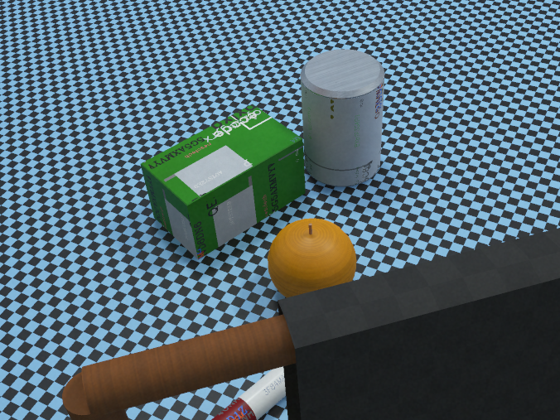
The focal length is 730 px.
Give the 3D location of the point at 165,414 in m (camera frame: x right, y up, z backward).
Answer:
(-0.084, -0.150, -0.535)

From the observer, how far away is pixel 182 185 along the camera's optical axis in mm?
612

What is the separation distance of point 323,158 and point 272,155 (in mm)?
62

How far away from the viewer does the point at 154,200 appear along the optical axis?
0.657m

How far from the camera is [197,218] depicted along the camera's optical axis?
612mm

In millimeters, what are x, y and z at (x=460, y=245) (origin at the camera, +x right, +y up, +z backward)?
(156, -31, -637)

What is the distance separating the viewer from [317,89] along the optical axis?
2.064ft

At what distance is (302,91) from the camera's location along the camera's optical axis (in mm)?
649

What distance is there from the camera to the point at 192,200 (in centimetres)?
59.8

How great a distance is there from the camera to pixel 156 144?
30.03 inches

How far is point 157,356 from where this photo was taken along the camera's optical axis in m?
0.247

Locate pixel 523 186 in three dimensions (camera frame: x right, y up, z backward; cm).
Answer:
(22.7, 2.2, -68.4)

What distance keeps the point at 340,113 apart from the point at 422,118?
6.52 inches

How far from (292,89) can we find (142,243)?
0.877 ft

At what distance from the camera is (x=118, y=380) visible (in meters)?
0.242

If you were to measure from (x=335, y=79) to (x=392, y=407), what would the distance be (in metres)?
0.396

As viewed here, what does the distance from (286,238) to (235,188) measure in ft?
0.263
